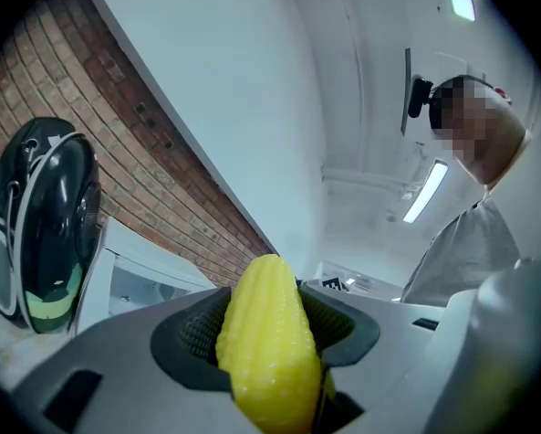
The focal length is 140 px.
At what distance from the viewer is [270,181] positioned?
886 millimetres

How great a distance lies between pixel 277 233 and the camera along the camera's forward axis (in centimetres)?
116.6

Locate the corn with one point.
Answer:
[270,373]

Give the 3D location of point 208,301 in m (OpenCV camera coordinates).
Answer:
(-0.042, 0.057, 0.079)

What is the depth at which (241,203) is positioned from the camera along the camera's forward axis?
0.719m

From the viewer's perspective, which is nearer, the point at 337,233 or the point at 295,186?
the point at 295,186

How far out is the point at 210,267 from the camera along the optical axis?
80.0 centimetres

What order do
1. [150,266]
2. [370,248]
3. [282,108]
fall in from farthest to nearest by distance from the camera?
[370,248] > [282,108] > [150,266]

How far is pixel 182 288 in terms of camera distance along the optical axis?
349 millimetres

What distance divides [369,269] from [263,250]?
2.523 meters

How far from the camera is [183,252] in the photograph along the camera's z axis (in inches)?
24.71

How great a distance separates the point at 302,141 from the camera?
3.697ft

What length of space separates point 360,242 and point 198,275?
323.3 centimetres

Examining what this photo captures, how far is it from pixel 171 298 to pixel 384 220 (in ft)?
10.676

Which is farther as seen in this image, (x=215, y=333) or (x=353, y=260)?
(x=353, y=260)

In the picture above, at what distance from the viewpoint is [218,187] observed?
719 millimetres

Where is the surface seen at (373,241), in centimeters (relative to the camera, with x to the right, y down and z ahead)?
(227.9, 52.9, 264.8)

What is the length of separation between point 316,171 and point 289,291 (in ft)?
5.637
